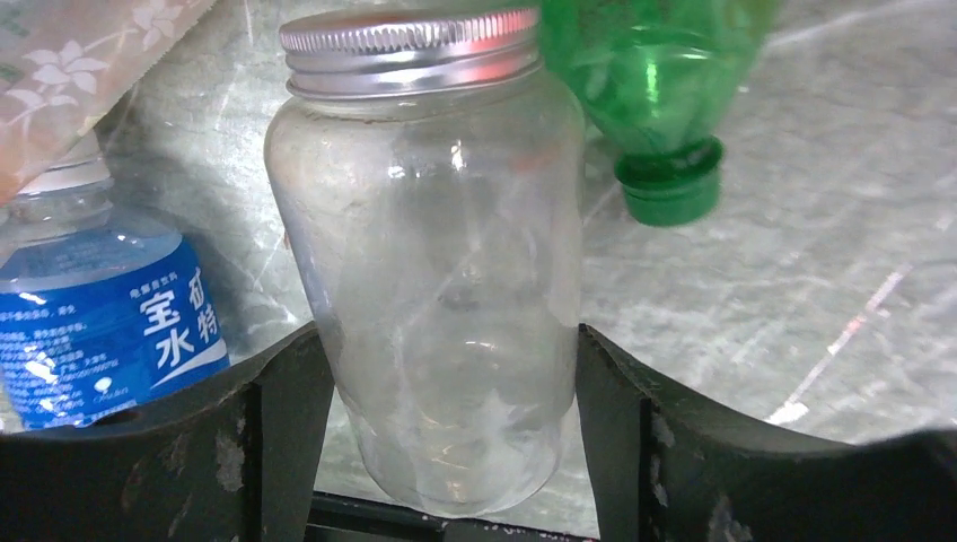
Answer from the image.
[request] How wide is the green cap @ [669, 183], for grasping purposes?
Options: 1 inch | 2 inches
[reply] 1 inch
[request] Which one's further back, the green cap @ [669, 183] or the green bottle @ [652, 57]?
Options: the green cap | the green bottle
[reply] the green cap
